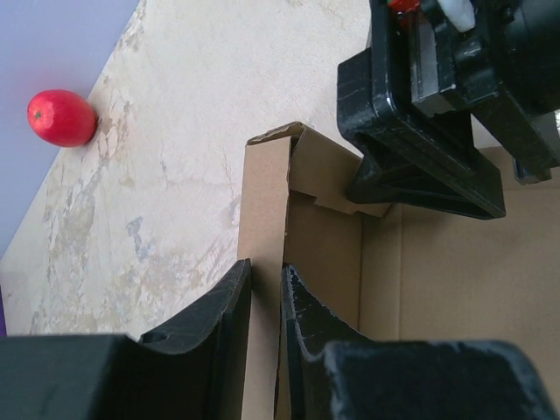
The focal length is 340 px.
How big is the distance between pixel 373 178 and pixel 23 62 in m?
0.513

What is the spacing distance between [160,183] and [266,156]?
0.277 m

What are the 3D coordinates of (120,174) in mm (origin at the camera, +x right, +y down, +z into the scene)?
(-214, -50, 439)

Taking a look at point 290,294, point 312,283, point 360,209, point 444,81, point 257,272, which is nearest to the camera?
point 444,81

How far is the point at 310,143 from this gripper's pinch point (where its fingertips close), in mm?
59

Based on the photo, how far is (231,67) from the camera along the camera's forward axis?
358 mm

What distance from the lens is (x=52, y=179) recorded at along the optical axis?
535 millimetres

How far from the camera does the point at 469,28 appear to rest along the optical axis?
8.2 cm

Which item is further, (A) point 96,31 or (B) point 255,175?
(A) point 96,31

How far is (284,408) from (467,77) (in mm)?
136

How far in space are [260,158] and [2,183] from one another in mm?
564

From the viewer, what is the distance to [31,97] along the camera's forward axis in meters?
0.474

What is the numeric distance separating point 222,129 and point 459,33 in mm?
295

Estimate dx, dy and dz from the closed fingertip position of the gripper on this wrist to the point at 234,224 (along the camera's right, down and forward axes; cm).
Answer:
(-4.0, -1.3, 17.8)

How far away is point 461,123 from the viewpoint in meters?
0.108

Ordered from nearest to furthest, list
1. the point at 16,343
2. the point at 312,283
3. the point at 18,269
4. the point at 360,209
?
the point at 16,343 < the point at 312,283 < the point at 360,209 < the point at 18,269

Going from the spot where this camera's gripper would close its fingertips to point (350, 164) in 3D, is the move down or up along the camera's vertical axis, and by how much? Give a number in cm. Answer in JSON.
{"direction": "up", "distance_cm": 5.0}

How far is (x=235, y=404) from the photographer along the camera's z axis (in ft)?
0.314

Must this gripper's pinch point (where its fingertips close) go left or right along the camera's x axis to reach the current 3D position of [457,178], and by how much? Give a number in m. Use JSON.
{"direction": "right", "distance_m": 0.067}

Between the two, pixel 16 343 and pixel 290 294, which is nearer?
pixel 16 343

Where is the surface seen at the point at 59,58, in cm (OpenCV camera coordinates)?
(-31.2, -21.3, 46.4)

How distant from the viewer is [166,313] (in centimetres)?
35.8

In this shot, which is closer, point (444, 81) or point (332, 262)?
point (444, 81)

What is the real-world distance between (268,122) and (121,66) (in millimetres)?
289

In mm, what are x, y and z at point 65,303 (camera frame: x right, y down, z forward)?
(-305, 125, 467)

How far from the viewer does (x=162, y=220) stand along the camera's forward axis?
382 mm

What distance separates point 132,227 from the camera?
41.0 cm
